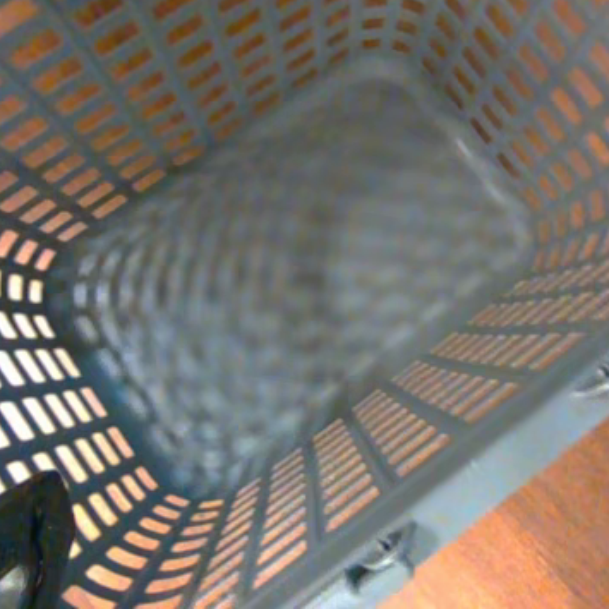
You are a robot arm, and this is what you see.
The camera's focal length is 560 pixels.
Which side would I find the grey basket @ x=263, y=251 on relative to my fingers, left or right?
left
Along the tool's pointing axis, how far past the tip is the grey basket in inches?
13.9
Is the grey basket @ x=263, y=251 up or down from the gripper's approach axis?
down
